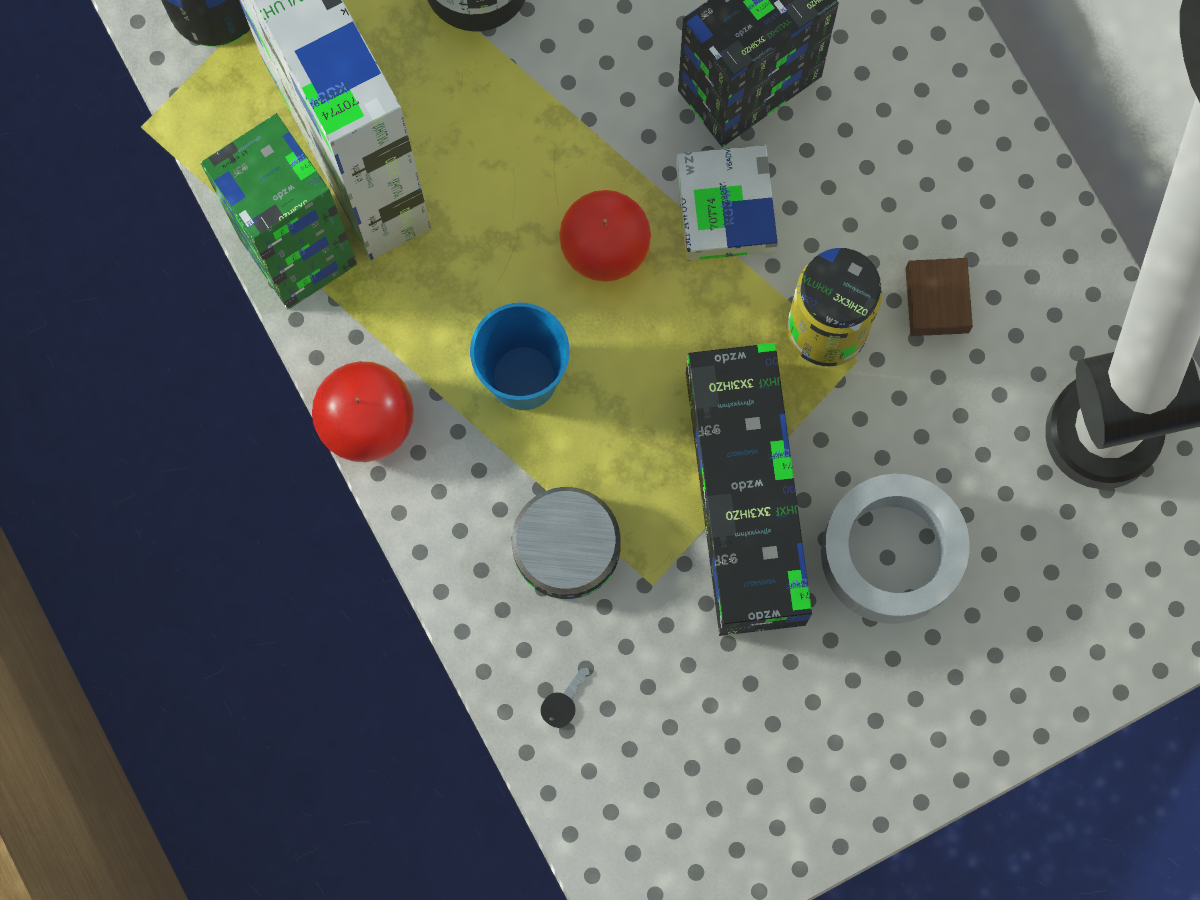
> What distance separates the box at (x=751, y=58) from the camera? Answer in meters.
1.97 m
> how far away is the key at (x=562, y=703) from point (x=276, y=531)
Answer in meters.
0.72 m
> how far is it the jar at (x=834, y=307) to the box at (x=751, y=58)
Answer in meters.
0.20 m
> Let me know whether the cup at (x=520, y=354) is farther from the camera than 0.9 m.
yes
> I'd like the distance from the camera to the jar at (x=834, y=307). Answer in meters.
1.97 m
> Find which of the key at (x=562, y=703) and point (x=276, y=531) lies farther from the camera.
point (x=276, y=531)
